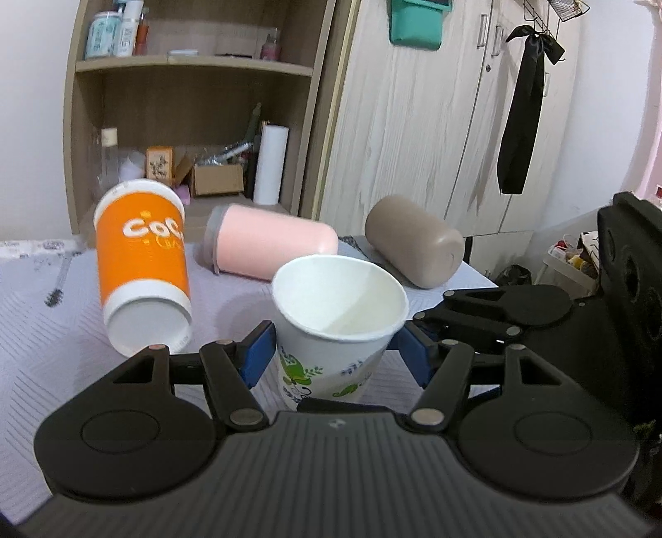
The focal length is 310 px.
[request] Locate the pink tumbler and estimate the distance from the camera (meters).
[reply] column 269, row 242, 0.269 m
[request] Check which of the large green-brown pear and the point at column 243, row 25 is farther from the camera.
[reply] not in the image
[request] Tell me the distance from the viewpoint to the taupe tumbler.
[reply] approx. 0.314 m
